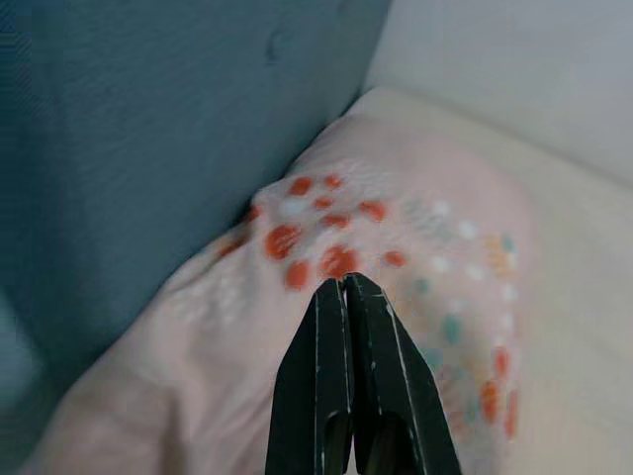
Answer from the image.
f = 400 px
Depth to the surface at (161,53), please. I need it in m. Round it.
0.21 m

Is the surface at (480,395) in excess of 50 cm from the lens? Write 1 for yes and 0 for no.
0

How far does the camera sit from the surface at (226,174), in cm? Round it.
36 cm

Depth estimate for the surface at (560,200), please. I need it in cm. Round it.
90 cm

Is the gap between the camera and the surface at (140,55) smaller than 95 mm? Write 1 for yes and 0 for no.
0

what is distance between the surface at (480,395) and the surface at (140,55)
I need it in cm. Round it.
35 cm

